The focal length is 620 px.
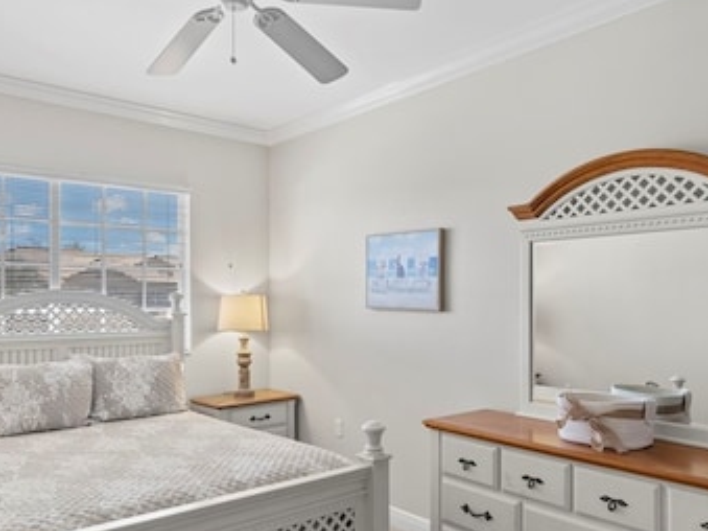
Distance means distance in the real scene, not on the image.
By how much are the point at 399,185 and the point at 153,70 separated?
174cm

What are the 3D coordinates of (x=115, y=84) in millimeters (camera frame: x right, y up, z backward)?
(-1504, 1124, -4024)

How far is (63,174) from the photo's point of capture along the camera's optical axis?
413 cm

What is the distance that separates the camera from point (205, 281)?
15.5 feet

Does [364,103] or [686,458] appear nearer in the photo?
[686,458]

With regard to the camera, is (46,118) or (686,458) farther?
(46,118)

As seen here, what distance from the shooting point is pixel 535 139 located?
3.24 m

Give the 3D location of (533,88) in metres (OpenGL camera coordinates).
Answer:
(0.92, 0.89, -3.26)

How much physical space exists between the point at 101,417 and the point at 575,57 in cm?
317

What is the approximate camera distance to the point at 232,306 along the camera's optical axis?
454 centimetres

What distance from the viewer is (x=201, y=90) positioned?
4120 millimetres

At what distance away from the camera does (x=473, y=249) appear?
11.4 ft

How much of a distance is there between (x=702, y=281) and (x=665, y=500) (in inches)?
36.1

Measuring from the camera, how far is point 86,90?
414 centimetres

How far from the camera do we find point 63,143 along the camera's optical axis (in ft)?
13.6

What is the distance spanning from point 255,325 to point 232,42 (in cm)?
203

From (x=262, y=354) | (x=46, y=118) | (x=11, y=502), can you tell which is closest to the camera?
(x=11, y=502)

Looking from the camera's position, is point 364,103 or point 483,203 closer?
point 483,203

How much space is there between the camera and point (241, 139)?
196 inches

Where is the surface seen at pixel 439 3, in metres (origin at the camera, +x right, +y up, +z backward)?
(0.39, 1.18, -2.95)

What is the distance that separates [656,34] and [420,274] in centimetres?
169

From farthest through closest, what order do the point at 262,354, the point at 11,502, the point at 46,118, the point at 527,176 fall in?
the point at 262,354
the point at 46,118
the point at 527,176
the point at 11,502

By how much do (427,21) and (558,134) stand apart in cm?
85
